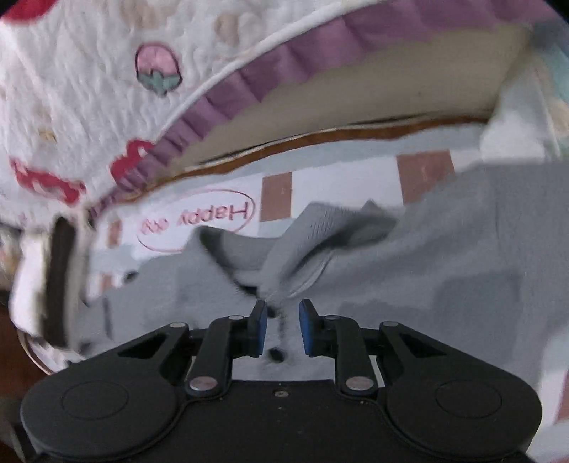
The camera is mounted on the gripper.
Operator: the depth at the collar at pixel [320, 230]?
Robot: approximately 8 inches
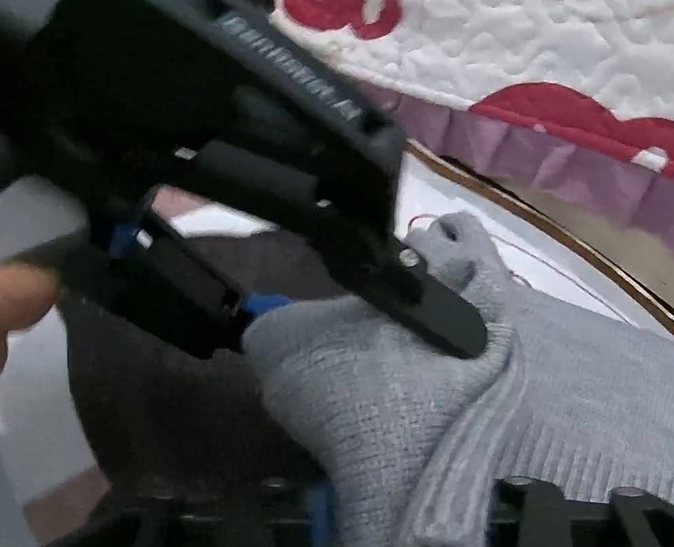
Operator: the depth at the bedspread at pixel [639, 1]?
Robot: approximately 10 inches
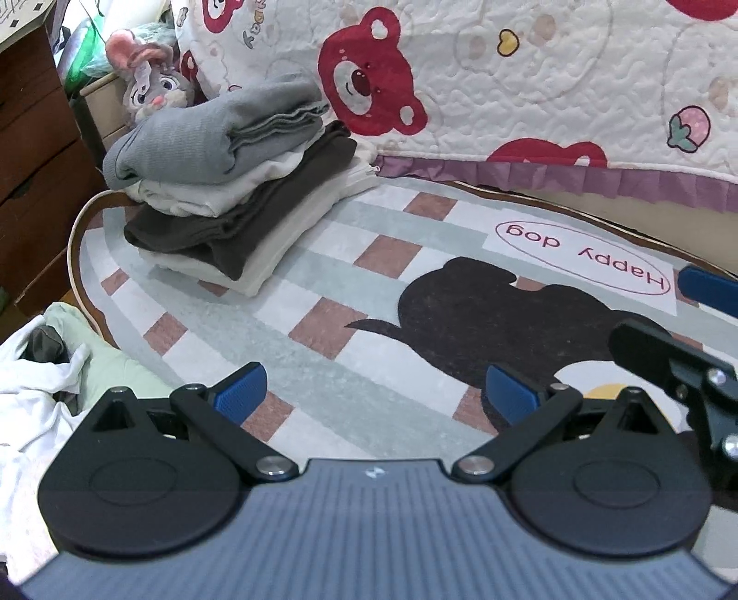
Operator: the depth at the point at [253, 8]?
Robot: approximately 20 inches
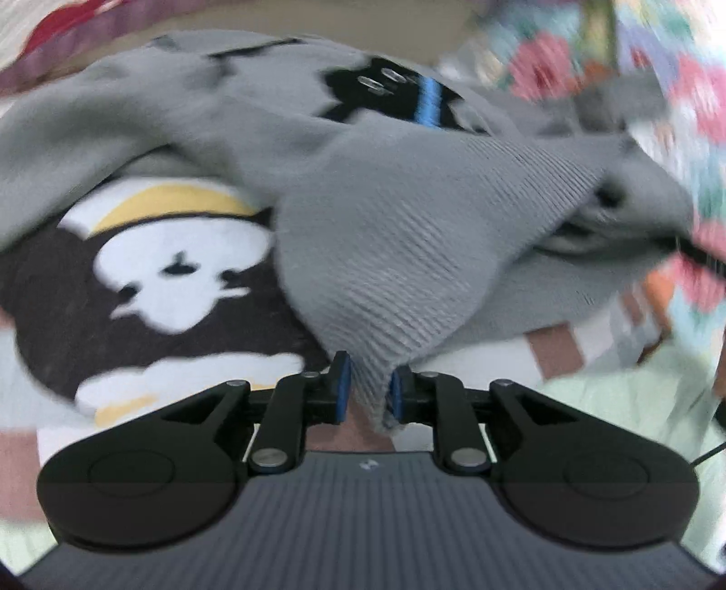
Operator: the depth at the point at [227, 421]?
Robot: approximately 3 inches
